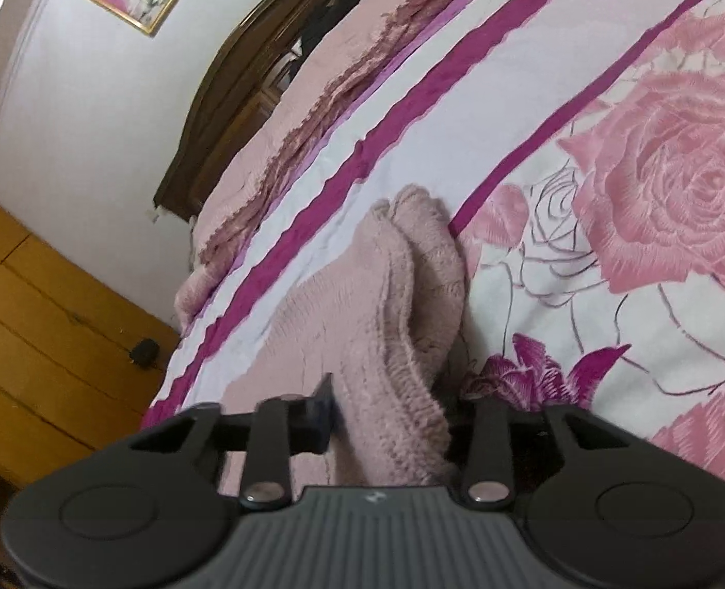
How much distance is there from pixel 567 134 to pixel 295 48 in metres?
1.917

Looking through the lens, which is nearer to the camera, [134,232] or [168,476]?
[168,476]

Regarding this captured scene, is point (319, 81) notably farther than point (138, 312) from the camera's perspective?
No

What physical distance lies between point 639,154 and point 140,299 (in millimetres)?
3092

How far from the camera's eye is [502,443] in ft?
0.233

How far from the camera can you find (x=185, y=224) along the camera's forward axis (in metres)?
2.242

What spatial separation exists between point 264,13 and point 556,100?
195.2cm

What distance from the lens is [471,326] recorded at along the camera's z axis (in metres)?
0.143

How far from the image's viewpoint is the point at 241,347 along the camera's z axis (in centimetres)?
41.7

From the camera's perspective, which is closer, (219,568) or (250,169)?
(219,568)

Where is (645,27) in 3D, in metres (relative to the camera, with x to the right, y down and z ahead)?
(0.162, -0.155, 0.133)

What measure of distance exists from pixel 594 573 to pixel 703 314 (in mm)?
74

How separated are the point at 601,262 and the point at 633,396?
0.157 ft

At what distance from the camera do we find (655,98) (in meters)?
0.112

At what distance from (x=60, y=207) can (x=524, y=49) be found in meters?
3.015

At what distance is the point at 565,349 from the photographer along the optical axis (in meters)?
0.105

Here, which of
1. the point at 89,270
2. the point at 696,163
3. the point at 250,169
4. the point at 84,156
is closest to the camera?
the point at 696,163

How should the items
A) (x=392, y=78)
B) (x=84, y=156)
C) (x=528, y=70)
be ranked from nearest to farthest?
(x=528, y=70), (x=392, y=78), (x=84, y=156)

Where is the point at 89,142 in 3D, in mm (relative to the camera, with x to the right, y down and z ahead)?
(-1772, -961, 1857)

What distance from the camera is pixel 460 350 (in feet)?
0.458

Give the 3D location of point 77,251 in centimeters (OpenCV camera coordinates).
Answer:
(-219.0, -31.6, 232.5)

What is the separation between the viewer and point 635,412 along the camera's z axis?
7.5 cm

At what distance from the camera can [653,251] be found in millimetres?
91
